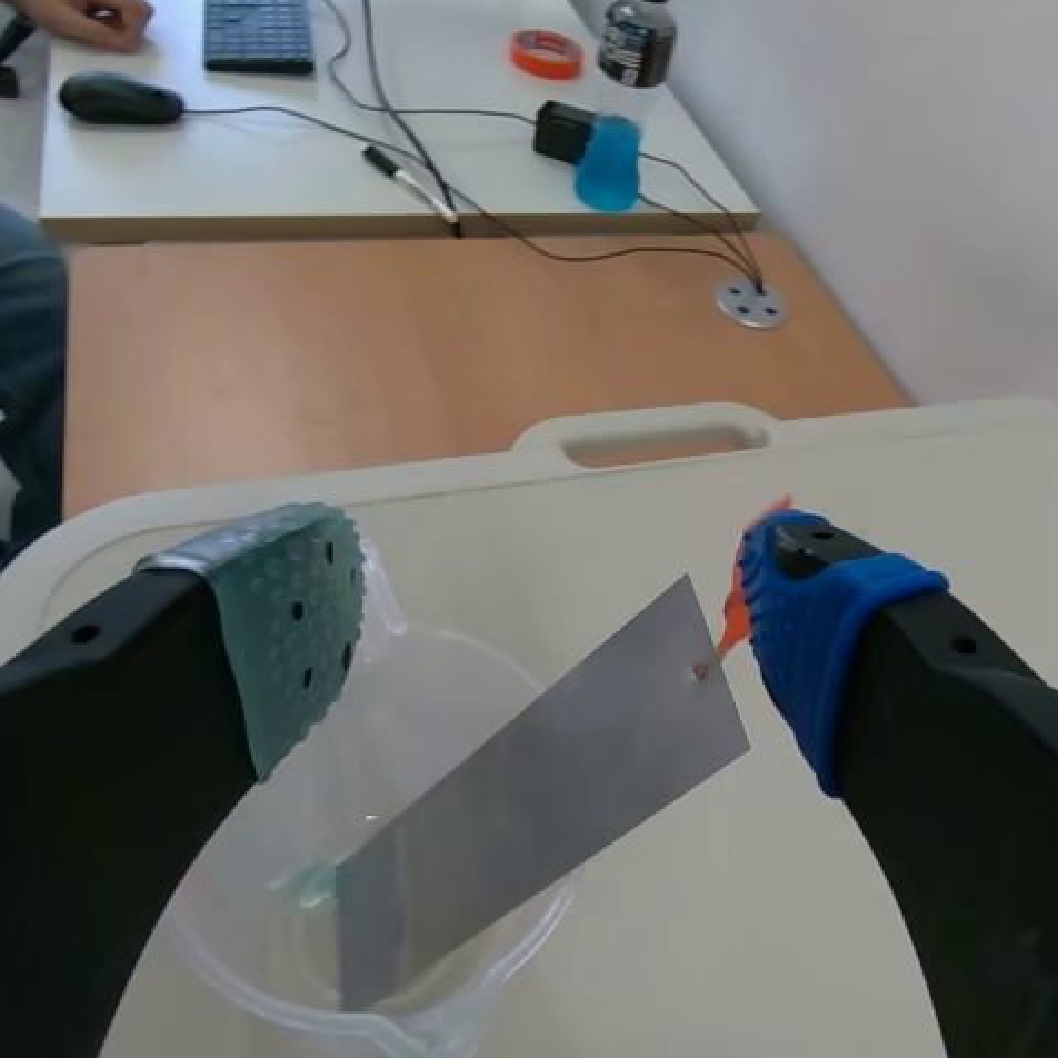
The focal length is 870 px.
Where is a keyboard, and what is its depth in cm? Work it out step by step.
Location: (256, 30)
Opposite edges: (205, 33), (310, 33)
Size in the image = 310 - 205 = 105 px
Physical size ~ 10.9 cm
Distance = focal length * physical size / size in the image = 870 * 10.9 / 105 = 90.3 cm
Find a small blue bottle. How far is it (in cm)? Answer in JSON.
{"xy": [636, 41], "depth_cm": 76.6}
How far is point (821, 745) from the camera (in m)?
0.12
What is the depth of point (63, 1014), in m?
0.09
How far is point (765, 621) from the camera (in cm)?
13.1
